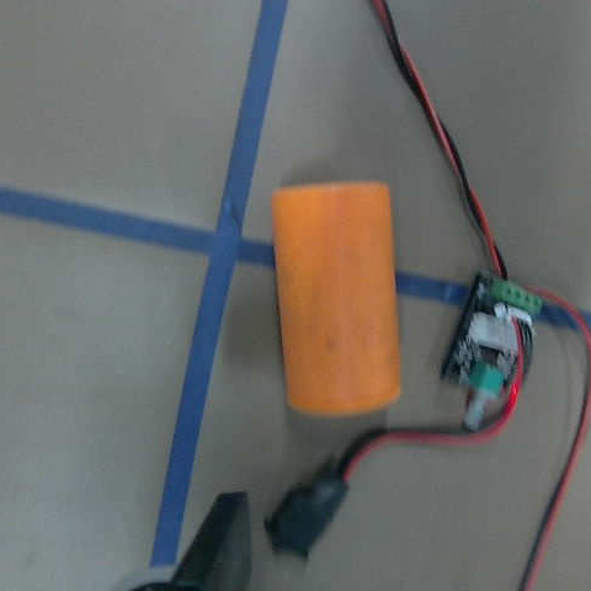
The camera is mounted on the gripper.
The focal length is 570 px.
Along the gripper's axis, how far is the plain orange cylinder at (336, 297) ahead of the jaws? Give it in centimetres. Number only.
6.2
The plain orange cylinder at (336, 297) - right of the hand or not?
no
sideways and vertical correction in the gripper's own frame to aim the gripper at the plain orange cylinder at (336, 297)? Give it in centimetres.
left 2.7, up 5.1
